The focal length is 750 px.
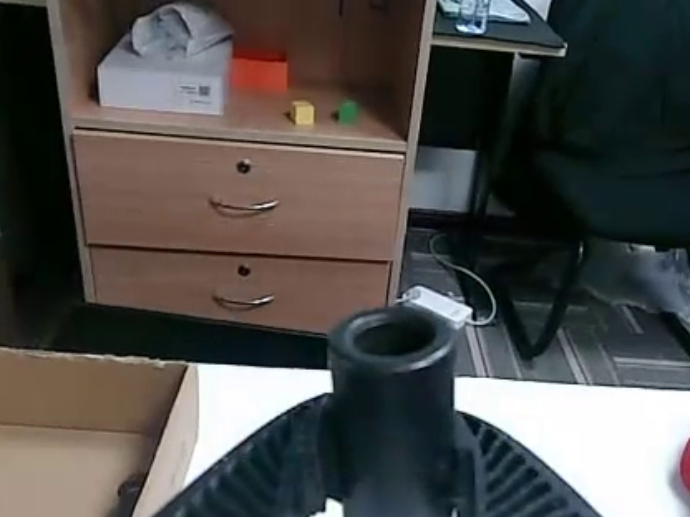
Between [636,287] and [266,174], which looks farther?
[636,287]

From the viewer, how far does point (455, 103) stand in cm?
211.7

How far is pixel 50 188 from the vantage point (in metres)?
2.03

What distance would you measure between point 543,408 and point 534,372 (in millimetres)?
1407

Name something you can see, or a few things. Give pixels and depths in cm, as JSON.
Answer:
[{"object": "upright black cylindrical sleeve", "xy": [393, 365], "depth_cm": 11.2}]

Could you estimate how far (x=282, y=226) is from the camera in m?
1.29

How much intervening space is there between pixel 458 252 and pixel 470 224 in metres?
0.10

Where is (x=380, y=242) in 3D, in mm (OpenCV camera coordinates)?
(62, -28, 1313)

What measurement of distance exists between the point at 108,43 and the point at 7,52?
0.60 m

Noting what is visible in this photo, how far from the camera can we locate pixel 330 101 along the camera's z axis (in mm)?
1388

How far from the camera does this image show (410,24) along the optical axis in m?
1.24

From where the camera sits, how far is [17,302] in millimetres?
1820

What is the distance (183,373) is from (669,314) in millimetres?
2048

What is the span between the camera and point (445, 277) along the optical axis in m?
2.19

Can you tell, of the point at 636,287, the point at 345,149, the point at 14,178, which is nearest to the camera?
the point at 345,149

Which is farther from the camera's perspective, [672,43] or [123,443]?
[672,43]

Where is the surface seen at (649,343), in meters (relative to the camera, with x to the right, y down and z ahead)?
(0.849, 0.236, 2.009)

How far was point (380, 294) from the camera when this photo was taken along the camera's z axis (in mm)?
1374
